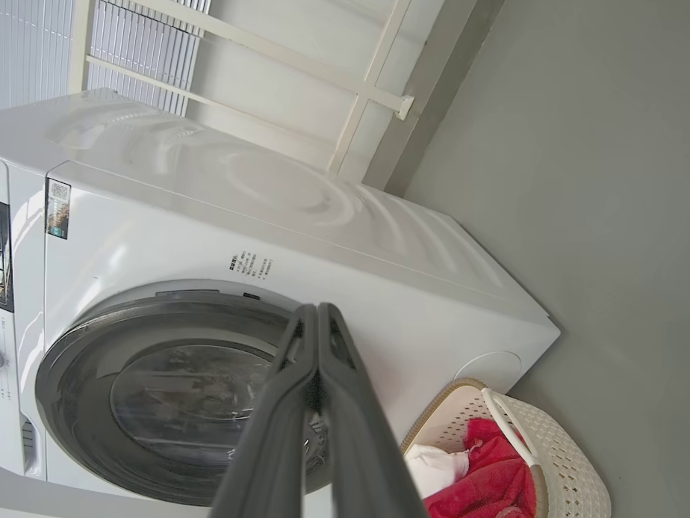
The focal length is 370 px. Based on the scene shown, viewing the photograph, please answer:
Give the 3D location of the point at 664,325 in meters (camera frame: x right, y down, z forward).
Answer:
(0.398, 0.083, 0.481)

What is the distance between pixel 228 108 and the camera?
1.338 metres

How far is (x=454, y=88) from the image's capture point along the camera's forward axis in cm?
121.1

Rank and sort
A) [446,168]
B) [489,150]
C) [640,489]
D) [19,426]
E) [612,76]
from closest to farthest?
[640,489] < [19,426] < [612,76] < [489,150] < [446,168]

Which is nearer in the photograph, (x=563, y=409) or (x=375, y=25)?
(x=563, y=409)

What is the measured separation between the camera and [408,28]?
1.367 metres

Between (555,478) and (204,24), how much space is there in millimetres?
1372

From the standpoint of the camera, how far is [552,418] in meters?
0.537

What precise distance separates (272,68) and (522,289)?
44.37 inches

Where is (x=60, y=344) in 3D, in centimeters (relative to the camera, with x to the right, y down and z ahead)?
(-35.5, 10.5, 41.0)

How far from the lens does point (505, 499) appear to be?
499 mm

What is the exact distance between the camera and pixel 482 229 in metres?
0.885

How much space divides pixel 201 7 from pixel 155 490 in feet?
4.537

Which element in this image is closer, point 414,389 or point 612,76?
point 414,389

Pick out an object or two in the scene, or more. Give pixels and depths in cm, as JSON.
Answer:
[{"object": "basket", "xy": [567, 466], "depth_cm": 43.9}, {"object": "machine", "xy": [275, 234], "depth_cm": 46.0}]

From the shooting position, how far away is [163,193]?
432 millimetres

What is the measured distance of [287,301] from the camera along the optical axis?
476mm

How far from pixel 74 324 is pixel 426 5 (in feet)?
4.810
